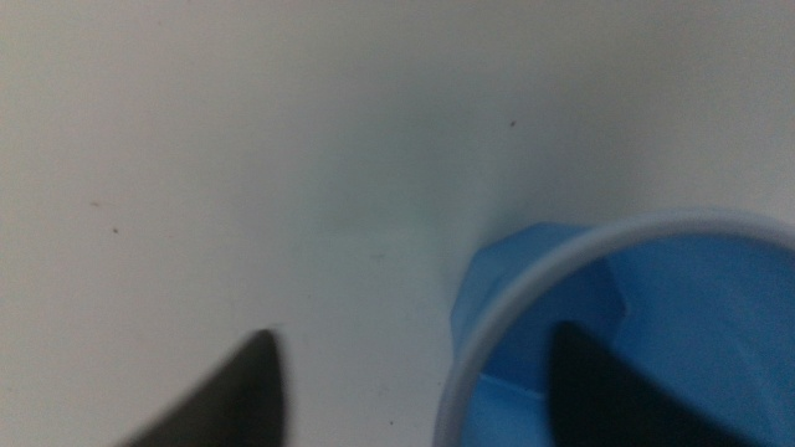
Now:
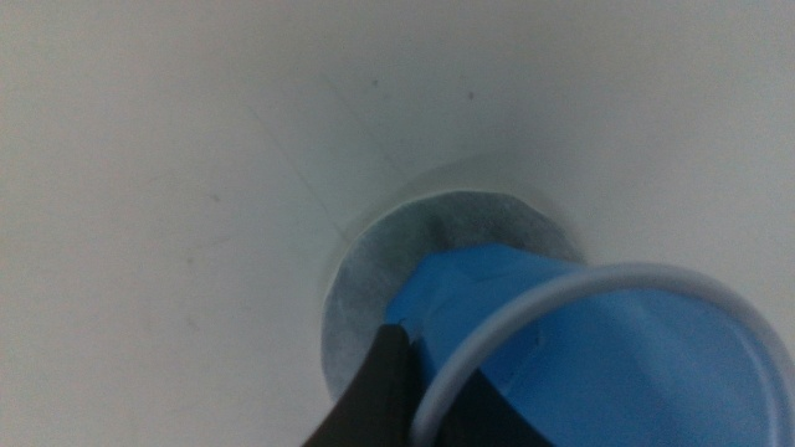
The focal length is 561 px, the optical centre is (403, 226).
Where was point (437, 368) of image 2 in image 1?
on the gripper
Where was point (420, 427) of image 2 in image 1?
on the gripper
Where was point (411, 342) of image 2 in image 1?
on the gripper
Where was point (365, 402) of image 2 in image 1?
on the gripper
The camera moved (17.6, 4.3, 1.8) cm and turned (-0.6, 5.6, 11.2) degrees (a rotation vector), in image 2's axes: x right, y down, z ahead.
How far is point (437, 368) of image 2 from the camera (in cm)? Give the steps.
In image 1: it moves with the camera, so can't triangulate
Estimated depth: about 9.5 cm
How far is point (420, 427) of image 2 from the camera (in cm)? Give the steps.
In image 1: it moves with the camera, so can't triangulate
Estimated depth: about 8.7 cm
